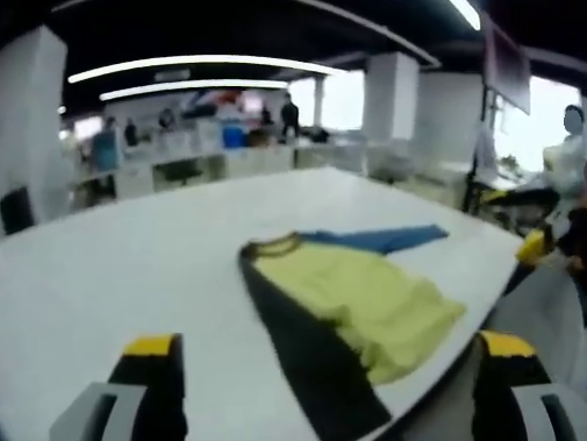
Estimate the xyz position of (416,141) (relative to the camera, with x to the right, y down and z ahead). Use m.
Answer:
(2.700, -1.817, 4.846)

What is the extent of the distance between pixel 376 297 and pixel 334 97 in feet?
20.379

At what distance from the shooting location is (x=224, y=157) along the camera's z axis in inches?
96.42

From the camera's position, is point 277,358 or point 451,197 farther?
point 451,197

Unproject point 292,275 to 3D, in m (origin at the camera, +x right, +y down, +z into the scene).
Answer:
(-0.003, 0.106, 0.476)

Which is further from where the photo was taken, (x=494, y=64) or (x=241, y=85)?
(x=241, y=85)

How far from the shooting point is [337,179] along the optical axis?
49.14 inches

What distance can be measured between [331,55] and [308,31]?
49.75 inches

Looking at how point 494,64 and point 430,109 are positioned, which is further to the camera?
point 430,109

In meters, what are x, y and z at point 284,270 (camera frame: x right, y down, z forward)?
(-0.020, 0.100, 0.490)

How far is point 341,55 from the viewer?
4702mm

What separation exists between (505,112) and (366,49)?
4.017m

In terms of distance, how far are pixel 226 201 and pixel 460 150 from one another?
4.996 meters

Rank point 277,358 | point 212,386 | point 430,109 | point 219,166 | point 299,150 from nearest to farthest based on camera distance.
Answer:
point 212,386 < point 277,358 < point 219,166 < point 299,150 < point 430,109

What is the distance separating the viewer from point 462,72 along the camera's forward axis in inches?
139.79

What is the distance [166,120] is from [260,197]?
5711 mm

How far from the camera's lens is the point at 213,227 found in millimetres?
689

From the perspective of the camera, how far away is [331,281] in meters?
0.459

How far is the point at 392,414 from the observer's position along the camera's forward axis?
0.202 meters

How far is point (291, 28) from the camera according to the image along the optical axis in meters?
3.556

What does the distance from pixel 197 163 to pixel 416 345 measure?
11.560ft

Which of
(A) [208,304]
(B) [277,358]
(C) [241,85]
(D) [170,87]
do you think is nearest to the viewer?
(B) [277,358]

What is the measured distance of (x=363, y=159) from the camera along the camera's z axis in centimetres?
284.8
